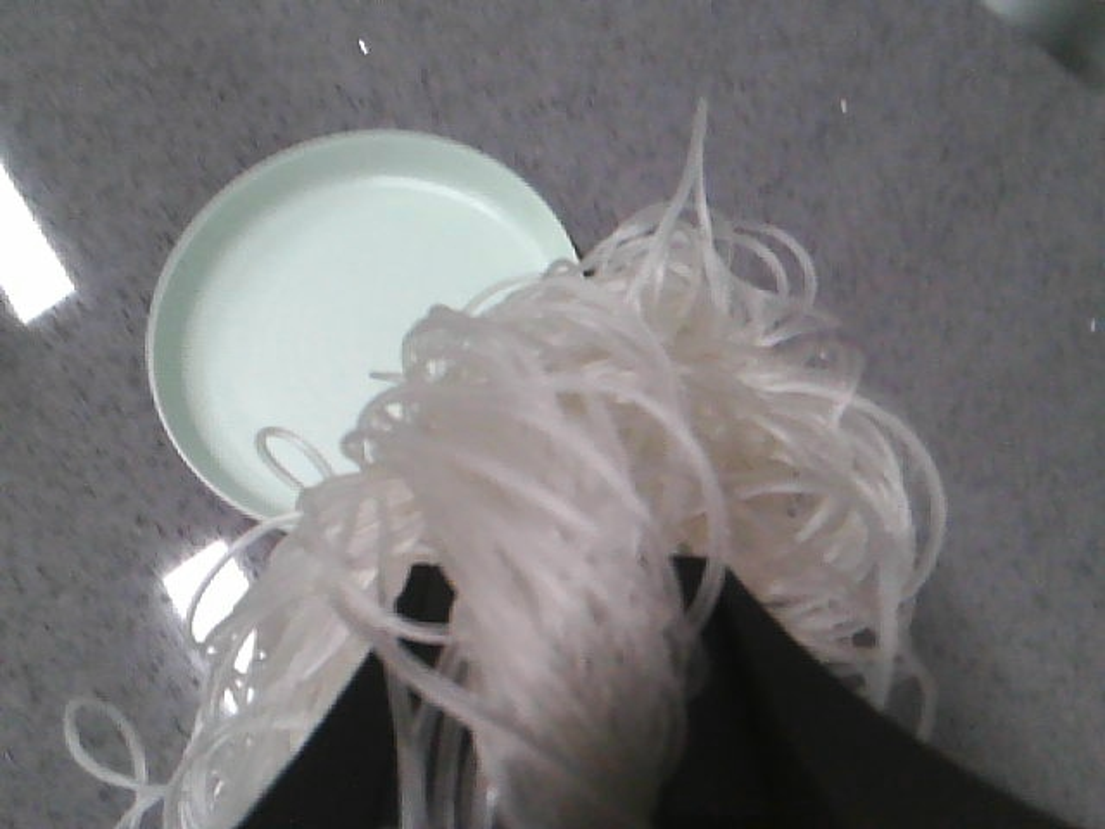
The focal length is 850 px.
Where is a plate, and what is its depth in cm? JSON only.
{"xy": [294, 289], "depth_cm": 38.6}
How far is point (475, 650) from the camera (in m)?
0.092
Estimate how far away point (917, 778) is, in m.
0.069
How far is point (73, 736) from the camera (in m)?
0.316
